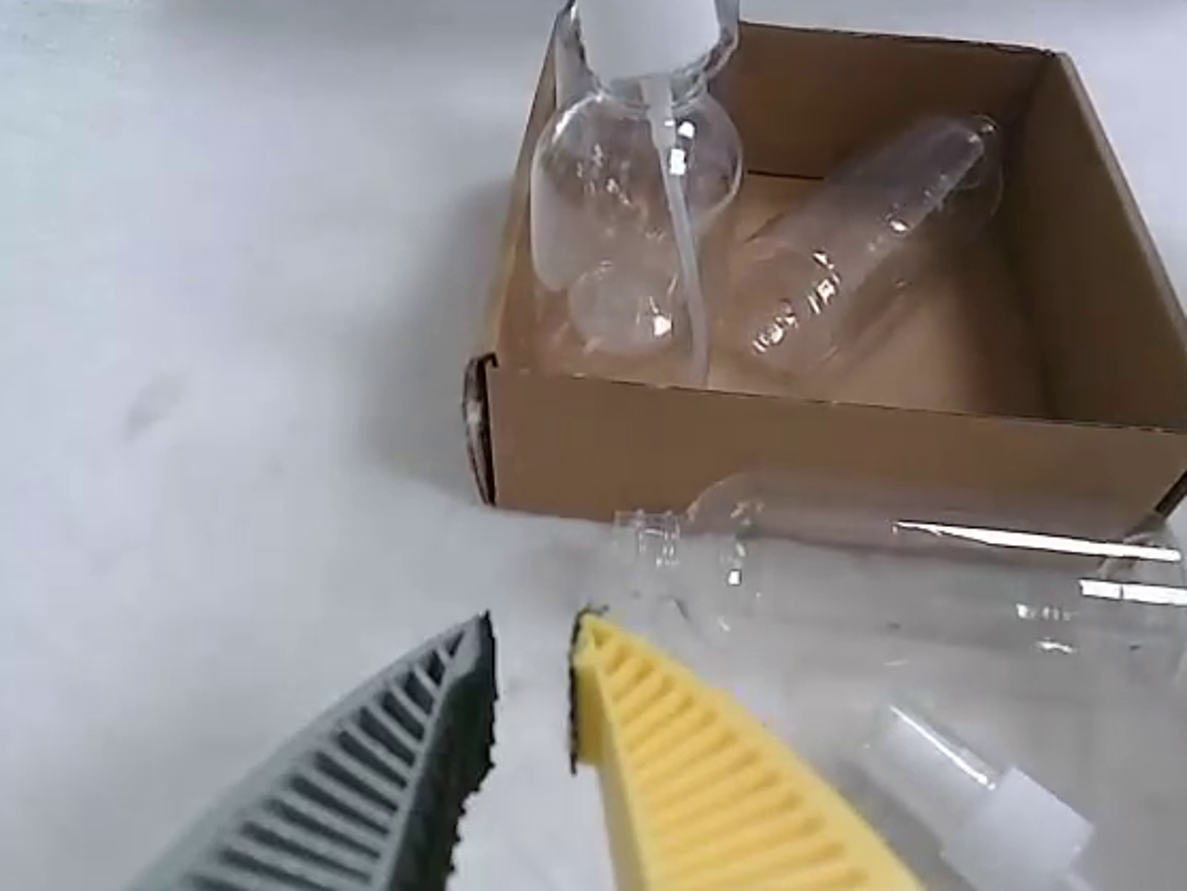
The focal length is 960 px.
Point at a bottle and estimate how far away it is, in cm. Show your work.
Location: (832, 269)
Endpoints: (740, 362), (983, 119)
Size in the image = √((983 − 740)² + (362 − 119)²) = 344 px
Real size ≈ 11.7 cm
Distance = focal length × real size / size in the image = 960 × 11.7 / 344 = 32.7 cm
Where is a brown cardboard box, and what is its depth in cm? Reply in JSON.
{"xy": [1051, 380], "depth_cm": 29.3}
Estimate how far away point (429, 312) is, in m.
0.324
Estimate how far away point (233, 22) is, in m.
0.444
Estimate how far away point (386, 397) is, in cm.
30.1
